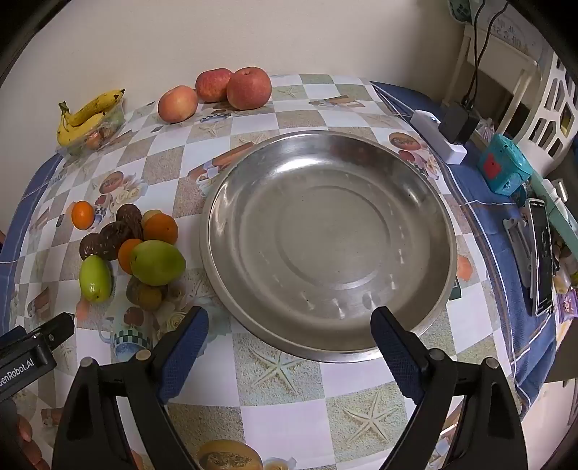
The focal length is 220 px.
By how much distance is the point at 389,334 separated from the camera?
8.7cm

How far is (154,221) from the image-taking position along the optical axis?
180 mm

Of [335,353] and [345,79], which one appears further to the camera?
[345,79]

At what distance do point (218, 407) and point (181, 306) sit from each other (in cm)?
9.3

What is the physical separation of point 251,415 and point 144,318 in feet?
0.420

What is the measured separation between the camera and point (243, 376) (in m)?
0.151

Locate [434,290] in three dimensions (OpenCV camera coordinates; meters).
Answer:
(0.124, 0.036, 0.156)

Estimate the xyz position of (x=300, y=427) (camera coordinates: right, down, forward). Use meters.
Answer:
(0.009, 0.139, 0.131)

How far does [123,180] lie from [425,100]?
65.8 cm

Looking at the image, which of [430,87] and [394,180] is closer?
[394,180]

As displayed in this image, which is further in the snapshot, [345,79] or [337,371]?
[345,79]

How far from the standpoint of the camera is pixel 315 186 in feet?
0.763

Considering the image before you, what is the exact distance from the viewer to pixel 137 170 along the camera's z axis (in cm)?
25.5

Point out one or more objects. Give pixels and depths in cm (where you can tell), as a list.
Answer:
- phone (542, 253)
- teal box (504, 168)
- dish (325, 235): 20.7 cm
- charger (459, 125): 21.7 cm

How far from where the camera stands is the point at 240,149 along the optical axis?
0.837ft

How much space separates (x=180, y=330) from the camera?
0.272 ft

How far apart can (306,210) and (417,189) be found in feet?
0.414

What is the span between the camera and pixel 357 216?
21.6 centimetres
